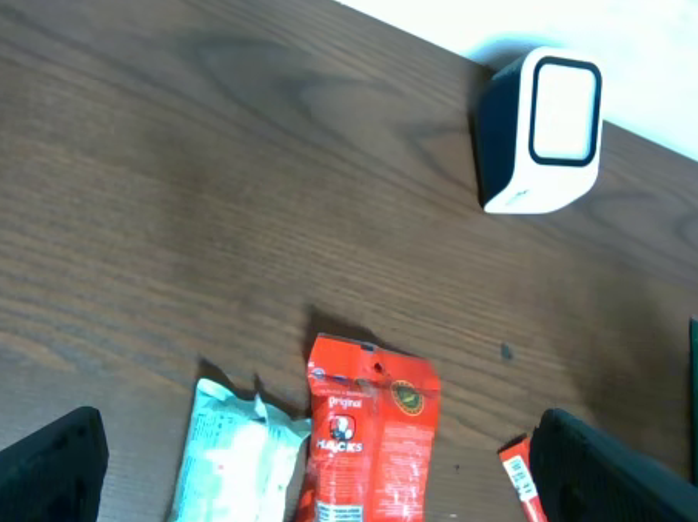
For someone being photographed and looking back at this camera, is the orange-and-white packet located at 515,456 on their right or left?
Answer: left
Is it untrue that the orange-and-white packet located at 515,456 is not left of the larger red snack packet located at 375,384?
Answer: no
